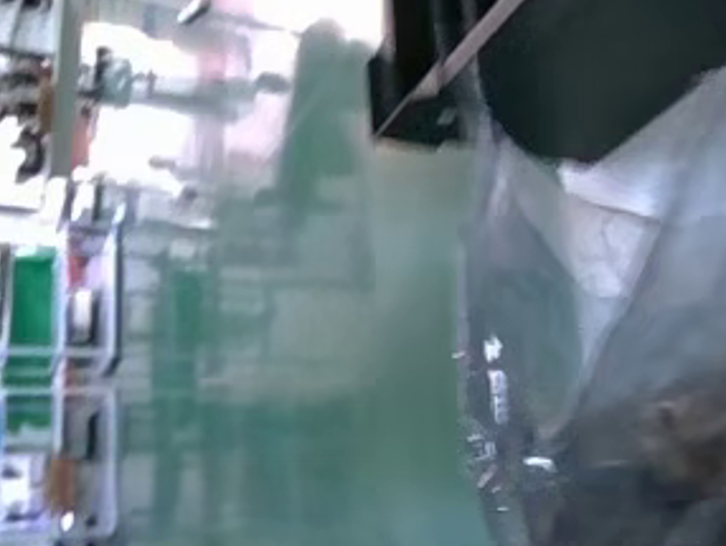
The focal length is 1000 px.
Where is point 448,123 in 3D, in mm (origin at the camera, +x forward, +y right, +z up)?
(613, 53, 91)

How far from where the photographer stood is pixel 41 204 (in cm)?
694.1

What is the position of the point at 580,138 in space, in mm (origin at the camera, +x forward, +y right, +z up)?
(649, 143, 89)

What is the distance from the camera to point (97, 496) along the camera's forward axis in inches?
245.31

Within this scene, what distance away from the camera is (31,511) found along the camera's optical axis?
642.8 cm

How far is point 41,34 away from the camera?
184.01 inches

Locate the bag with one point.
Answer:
[653, 417]

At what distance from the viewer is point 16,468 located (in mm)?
6452

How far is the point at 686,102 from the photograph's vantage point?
0.603 meters

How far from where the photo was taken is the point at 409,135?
0.627 metres

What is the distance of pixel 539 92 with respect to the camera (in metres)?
0.589
